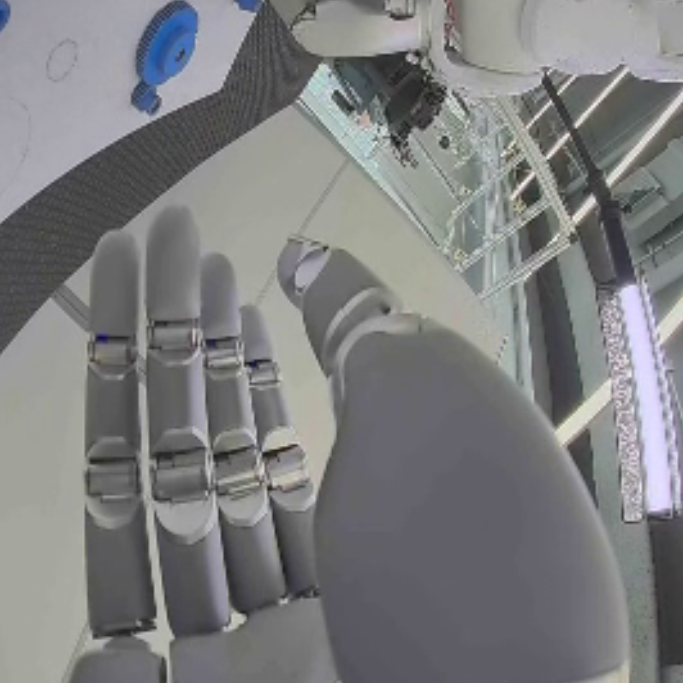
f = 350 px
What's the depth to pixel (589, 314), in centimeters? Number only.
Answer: 256.4
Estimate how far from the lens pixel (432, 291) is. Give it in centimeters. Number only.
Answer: 147.3
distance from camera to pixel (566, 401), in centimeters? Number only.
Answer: 245.3
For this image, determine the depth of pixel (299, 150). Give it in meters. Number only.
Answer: 1.339
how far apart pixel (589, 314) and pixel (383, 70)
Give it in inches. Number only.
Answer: 90.7
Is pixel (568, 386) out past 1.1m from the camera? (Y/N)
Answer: Y
